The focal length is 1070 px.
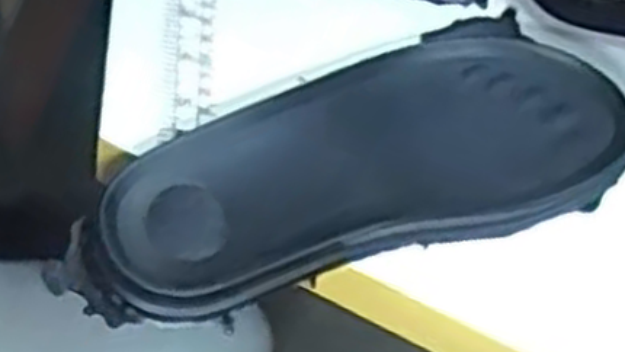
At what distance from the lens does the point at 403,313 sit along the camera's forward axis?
455 mm

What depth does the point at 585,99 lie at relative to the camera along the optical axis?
1.602ft

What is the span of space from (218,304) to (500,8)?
22.2cm

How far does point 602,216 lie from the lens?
0.54m

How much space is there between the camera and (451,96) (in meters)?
0.49

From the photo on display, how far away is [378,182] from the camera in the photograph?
456mm

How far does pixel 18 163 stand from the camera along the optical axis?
1.12m

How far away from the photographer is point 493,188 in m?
0.46

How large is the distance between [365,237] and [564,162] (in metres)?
0.10

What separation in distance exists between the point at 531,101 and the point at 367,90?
0.238 feet

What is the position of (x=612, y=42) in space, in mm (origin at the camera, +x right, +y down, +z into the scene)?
(141, -63, 533)

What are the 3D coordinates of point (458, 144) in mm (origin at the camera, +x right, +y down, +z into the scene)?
(63, -13, 476)

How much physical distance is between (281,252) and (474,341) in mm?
89

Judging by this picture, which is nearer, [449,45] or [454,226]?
[454,226]

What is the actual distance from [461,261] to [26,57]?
63.5 centimetres

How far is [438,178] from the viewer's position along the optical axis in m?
0.46

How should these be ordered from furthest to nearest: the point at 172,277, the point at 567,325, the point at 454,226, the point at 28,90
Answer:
the point at 28,90 > the point at 567,325 > the point at 454,226 > the point at 172,277

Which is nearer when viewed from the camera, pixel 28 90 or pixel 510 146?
pixel 510 146

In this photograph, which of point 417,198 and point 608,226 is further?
point 608,226

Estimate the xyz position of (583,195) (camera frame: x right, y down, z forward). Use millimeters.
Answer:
(115, 9, 476)

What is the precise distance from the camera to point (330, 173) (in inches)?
17.90

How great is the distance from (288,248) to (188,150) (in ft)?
0.20

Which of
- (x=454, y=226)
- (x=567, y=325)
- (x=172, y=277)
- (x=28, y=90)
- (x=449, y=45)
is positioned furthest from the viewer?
(x=28, y=90)
